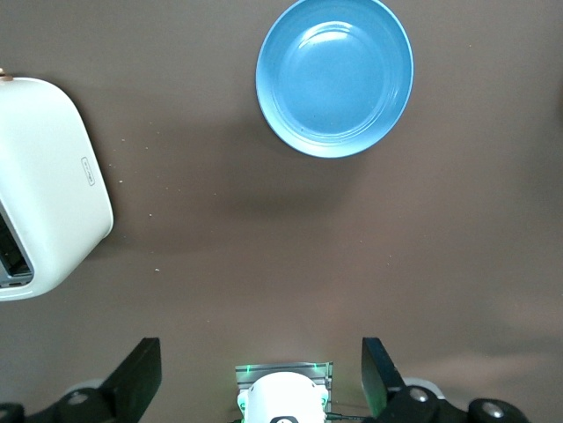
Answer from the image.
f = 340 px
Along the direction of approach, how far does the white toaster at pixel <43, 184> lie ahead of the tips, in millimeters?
I'd say 202 mm.
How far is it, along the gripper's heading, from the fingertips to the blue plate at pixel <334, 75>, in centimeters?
About 29.9 cm.
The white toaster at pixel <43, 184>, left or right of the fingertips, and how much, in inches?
9.7 in to the left, more or less.
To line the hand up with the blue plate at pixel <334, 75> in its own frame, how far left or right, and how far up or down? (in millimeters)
The gripper should go 75 mm to the right and 219 mm up.
